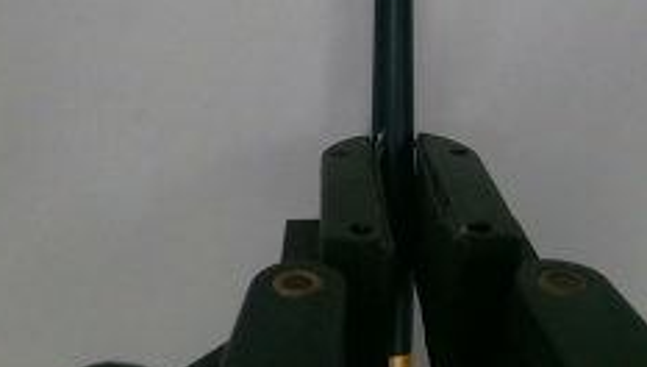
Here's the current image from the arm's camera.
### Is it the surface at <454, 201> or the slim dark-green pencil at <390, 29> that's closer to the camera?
the surface at <454, 201>

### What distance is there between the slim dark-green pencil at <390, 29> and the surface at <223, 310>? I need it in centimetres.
6.2 centimeters

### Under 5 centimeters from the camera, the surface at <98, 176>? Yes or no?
no

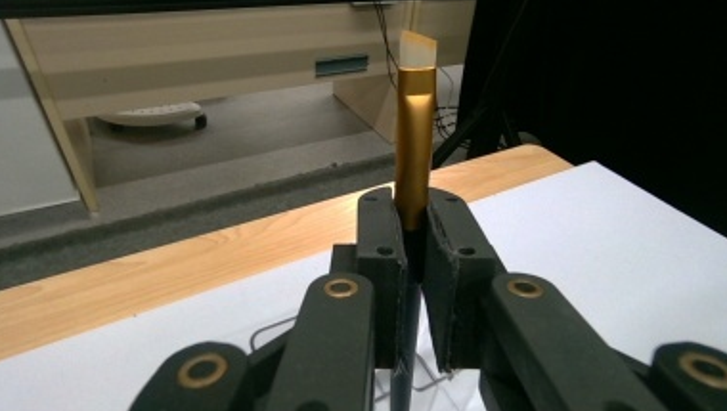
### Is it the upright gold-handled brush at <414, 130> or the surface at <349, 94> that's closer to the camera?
the upright gold-handled brush at <414, 130>

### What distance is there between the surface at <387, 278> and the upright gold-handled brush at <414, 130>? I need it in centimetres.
3.5 centimeters

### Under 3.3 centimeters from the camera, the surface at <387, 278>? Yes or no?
no

